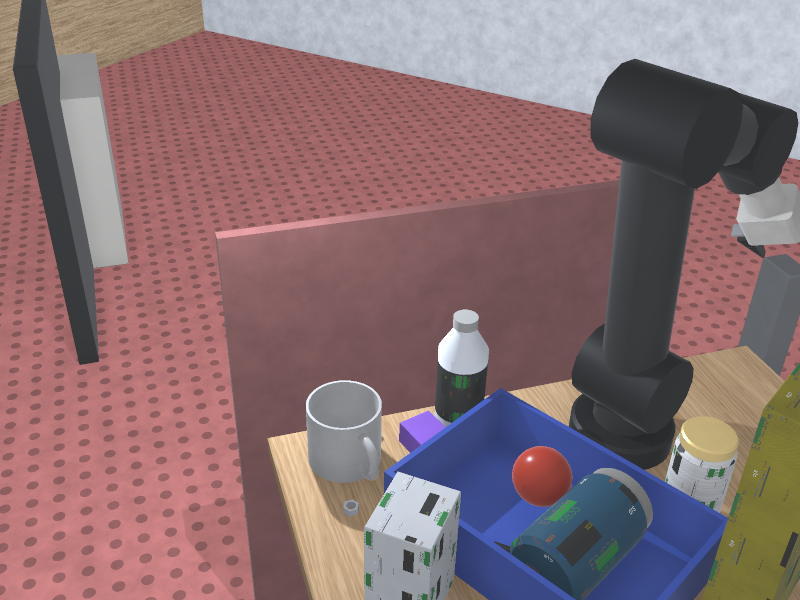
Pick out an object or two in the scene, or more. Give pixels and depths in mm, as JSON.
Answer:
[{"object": "box", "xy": [411, 541], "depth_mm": 795}]

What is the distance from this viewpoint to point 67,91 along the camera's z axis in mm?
2580

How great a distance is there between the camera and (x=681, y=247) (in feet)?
2.983

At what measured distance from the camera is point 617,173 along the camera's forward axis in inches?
138.17

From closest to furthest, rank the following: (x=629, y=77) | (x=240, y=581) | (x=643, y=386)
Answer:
(x=629, y=77)
(x=643, y=386)
(x=240, y=581)

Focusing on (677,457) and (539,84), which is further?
(539,84)

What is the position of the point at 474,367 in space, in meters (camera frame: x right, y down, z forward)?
(0.089, 0.080, 1.054)

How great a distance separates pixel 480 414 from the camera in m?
1.040

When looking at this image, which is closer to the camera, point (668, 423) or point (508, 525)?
point (508, 525)

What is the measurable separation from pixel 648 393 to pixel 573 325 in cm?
57.2

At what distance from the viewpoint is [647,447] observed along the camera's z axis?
104.3 cm

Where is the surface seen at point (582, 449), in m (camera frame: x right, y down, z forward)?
(0.206, 0.169, 0.999)

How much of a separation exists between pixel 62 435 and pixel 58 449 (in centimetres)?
5.0

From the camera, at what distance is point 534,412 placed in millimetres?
1031

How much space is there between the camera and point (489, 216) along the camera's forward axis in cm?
137.6

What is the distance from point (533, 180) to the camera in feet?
11.287

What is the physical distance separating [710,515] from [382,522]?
1.137 ft

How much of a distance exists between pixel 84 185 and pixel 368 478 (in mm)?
1984
